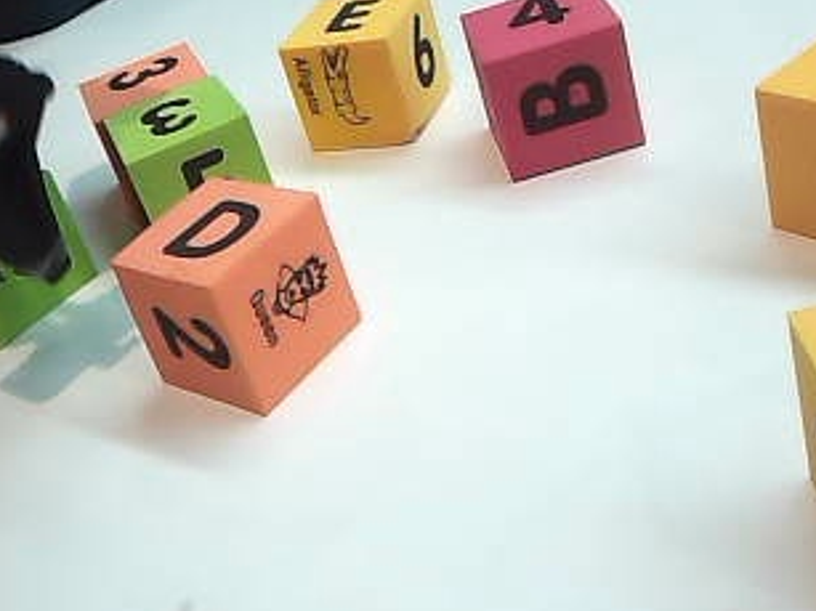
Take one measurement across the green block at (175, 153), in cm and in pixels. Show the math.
Real size ≈ 4.9 cm
Opposite edges: (128, 173), (250, 123)
Size in pixels = √((250 - 128)² + (173 - 123)²) = 132 px
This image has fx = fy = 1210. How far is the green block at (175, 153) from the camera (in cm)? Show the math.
Distance from the camera = focal length × real size / size in pixels = 1210 × 4.9 / 132 = 44.9 cm
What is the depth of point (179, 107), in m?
0.473
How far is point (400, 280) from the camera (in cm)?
41.6
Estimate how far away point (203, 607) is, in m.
0.315
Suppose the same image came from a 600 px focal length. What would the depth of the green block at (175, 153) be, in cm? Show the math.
Distance from the camera = focal length × real size / size in pixels = 600 × 4.9 / 132 = 22.3 cm
